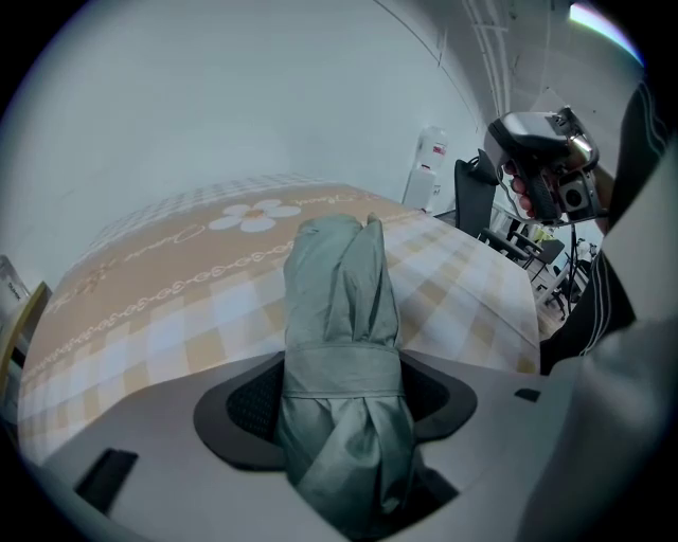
[request] What depth would a depth sensor at the camera report for point (268, 319)? Answer in a sentence.
[reply] The picture puts point (268, 319) at a depth of 12.5 centimeters.
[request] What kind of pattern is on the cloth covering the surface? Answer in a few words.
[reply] Tan and white checks
[request] In this picture, how far from the camera is point (268, 235)? Answer in a sentence.
[reply] The depth of point (268, 235) is 23.0 centimeters.
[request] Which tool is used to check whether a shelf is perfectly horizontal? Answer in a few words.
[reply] A spirit level
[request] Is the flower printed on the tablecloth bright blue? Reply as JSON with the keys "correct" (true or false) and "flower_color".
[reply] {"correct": false, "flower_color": "white"}
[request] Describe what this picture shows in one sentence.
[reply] A wide-angle gripper camera view shows a folded grey-green fabric item, which looks like a compact umbrella, between the gripper's dark jaws above a cloth-covered surface, with another hand-held device and office chairs at the right.
[request] How long would a straight line from the umbrella seen at (344, 319) to point (268, 319) be? Answer in a sentence.
[reply] Taking depth into account, the umbrella seen at (344, 319) and point (268, 319) are 7.4 centimeters apart.
[request] From the camera, how far is the umbrella seen at (344, 319)? Answer in a sentence.
[reply] The umbrella seen at (344, 319) sits 8.9 centimeters from the camera.
